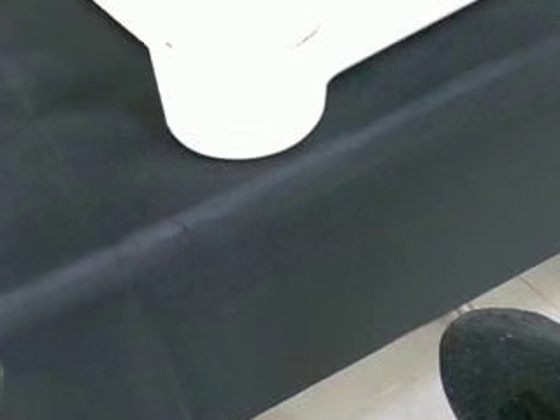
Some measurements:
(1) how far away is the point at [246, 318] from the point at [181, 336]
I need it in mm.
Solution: About 28 mm.
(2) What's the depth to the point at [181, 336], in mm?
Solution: About 275 mm.
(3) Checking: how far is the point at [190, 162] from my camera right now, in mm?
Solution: About 277 mm.
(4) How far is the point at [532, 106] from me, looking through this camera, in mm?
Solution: About 304 mm.
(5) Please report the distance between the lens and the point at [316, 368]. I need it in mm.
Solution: About 322 mm.
